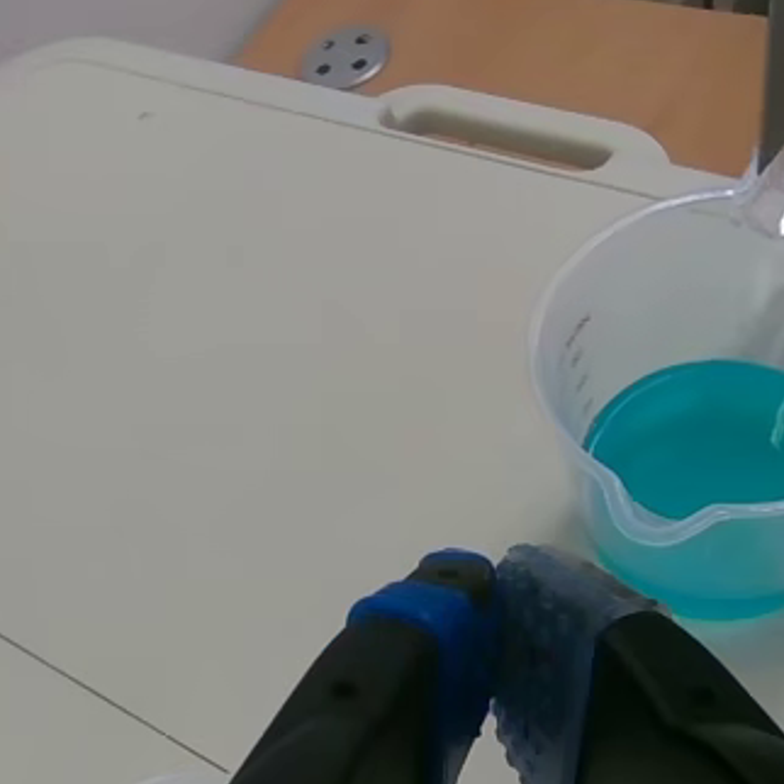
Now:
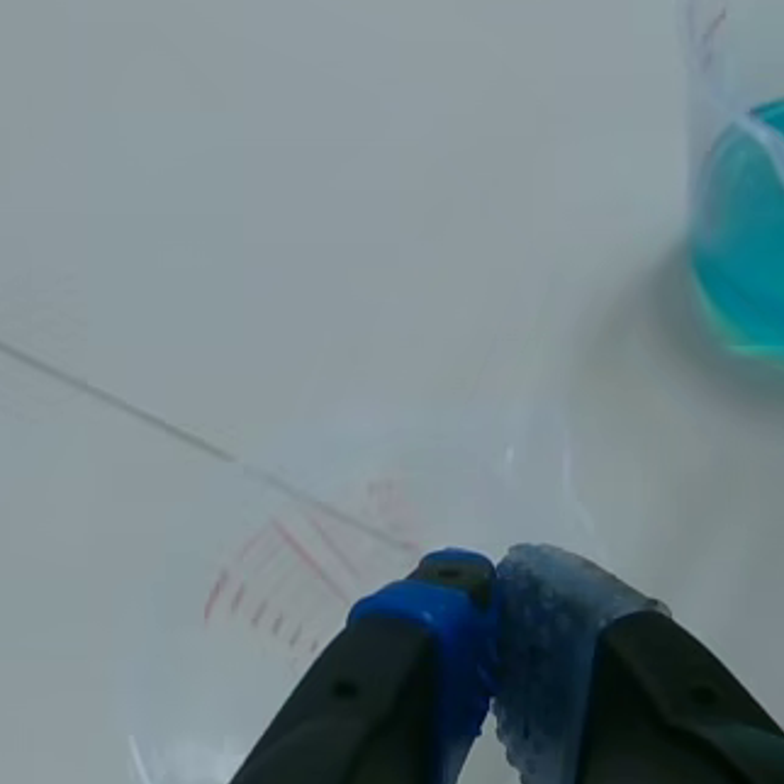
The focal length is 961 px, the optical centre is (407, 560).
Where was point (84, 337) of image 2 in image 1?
[17, 590]
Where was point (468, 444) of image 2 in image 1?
hidden
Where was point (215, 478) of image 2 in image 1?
[131, 741]
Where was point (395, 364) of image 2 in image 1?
[306, 624]
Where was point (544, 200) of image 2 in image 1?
[453, 454]
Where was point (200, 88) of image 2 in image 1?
[139, 337]
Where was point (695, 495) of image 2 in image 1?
hidden
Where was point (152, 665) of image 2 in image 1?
out of view
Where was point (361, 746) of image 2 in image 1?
on the gripper
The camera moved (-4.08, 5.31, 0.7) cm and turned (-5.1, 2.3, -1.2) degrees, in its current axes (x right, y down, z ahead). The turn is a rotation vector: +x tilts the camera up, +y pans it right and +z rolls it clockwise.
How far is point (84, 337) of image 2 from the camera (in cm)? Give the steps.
Same point in image 1: (17, 590)
Lens distortion: small
Corrected for the turn = (17, 590) rotated by (5.1, -2.3, 1.2) degrees = (-29, 495)
Parallax in y = 495 - 337 = 158 px
Pixels from centre = 495 - 560 = -65 px
Depth = (focal length × move down - pixels from centre × move ahead) / parallax = (961 × 5.31 - (-65) × 0.7) / 158 = (5102.91 - (-45.5)) / 158 = 5148.41 / 158 = 32.6 cm
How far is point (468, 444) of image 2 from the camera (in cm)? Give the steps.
Same point in image 1: hidden, so can't triangulate
Estimated depth ≈ 28.2 cm
